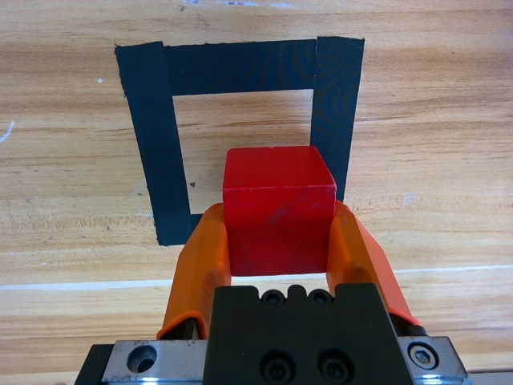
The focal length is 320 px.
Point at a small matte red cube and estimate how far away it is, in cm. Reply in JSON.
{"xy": [278, 188], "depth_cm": 10.8}
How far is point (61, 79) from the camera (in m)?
0.134
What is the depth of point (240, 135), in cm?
14.9
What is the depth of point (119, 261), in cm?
18.5
